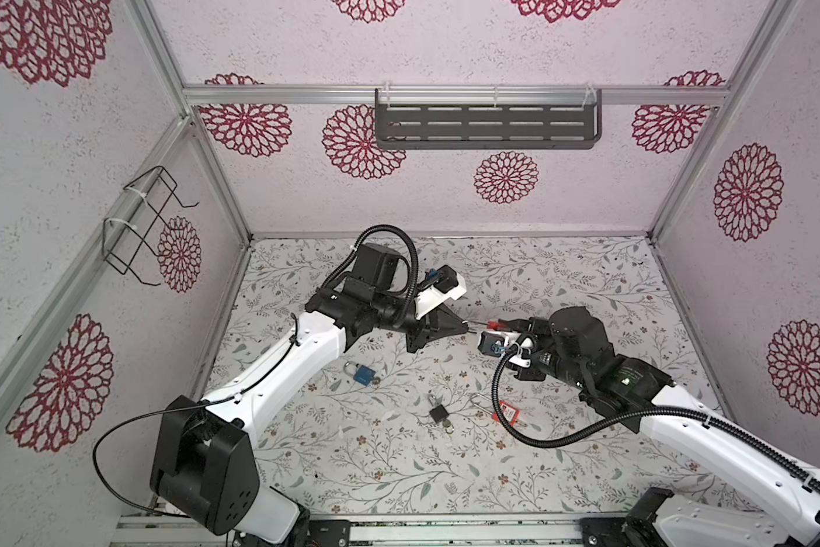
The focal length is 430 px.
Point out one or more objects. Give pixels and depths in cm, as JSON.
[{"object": "blue padlock", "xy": [364, 375], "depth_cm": 95.7}, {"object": "black padlock", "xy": [439, 412], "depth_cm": 90.7}]
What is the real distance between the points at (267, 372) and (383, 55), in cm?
69.5
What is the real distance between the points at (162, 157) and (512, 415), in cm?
87.3
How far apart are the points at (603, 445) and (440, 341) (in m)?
0.401
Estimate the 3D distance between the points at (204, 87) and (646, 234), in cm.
119.9
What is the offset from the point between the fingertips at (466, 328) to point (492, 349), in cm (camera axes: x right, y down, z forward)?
3.0, 1.7, -10.9
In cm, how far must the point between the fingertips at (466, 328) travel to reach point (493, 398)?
15.2
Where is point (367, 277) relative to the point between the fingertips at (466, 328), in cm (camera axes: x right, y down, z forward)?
-15.2, -8.8, -11.4
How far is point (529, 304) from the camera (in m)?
1.090
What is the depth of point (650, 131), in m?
1.043
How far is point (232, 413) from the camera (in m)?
0.444
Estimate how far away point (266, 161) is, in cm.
108.6
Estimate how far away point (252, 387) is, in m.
0.471
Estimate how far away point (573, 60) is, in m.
0.908
